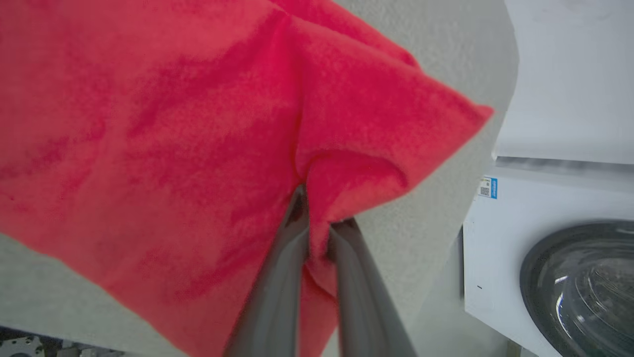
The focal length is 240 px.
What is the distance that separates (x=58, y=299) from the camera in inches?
4.82

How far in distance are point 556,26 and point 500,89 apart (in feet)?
0.897

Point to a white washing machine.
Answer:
[554, 258]

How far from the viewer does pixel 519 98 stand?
59.1 cm

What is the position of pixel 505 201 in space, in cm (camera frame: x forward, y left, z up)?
(75.1, -59.8, -8.2)

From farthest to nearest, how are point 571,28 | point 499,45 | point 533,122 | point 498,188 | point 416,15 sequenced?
point 498,188, point 533,122, point 571,28, point 499,45, point 416,15

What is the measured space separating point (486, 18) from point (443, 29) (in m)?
0.100

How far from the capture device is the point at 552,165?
0.718 m

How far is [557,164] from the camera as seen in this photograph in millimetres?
712

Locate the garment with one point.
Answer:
(173, 139)

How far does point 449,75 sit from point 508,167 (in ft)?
2.394

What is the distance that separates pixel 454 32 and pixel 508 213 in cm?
73.5

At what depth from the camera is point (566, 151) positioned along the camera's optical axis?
66.1 centimetres

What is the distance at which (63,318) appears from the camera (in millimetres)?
125

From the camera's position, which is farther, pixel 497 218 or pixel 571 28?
pixel 497 218

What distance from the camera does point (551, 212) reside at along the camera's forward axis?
63.3cm

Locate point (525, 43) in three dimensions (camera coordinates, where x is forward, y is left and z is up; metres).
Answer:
(0.468, -0.420, 0.263)

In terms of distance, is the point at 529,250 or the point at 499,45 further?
the point at 529,250

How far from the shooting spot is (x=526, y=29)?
446 mm
